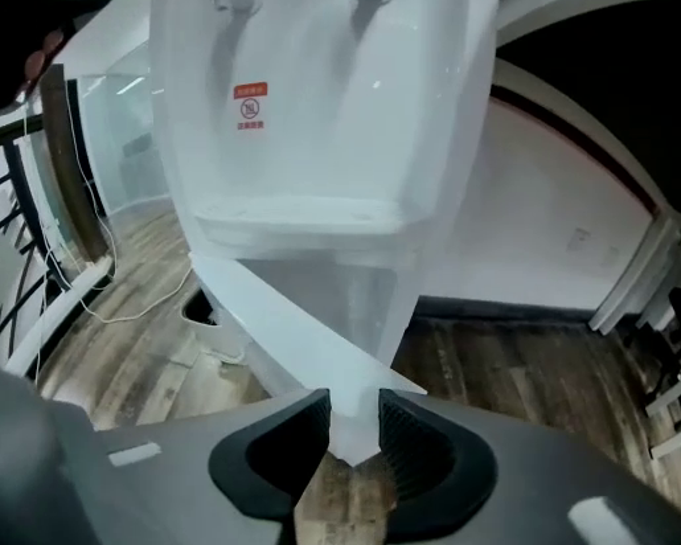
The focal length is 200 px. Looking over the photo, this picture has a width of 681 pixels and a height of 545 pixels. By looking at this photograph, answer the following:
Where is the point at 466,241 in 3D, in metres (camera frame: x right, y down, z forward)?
(0.336, -0.088, 0.479)

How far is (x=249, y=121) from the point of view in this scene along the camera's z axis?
155mm

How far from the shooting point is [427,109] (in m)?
0.134

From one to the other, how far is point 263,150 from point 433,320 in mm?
665

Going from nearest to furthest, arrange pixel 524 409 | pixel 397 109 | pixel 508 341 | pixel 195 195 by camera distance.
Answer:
pixel 397 109 < pixel 195 195 < pixel 524 409 < pixel 508 341

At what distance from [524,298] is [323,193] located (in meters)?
0.776

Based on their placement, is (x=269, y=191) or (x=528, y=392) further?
(x=528, y=392)

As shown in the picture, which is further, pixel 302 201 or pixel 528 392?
pixel 528 392

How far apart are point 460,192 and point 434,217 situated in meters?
0.031

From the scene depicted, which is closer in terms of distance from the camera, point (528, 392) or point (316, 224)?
point (316, 224)

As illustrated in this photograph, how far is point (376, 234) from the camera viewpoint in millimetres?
150

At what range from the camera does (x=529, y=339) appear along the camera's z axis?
0.531m

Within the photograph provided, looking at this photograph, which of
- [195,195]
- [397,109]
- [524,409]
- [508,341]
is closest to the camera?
[397,109]

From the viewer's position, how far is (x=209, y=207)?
0.190 m

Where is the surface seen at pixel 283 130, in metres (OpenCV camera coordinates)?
(-0.053, -0.129, 0.160)

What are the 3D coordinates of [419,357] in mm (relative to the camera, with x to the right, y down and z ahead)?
(230, 248, 525)

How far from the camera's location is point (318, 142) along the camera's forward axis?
6.49 inches

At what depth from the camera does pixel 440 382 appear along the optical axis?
0.457 m

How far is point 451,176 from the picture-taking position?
14.1 cm

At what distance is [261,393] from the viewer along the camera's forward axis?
42.1 cm

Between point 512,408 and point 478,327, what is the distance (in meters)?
0.294

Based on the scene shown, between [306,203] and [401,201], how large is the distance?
0.092m
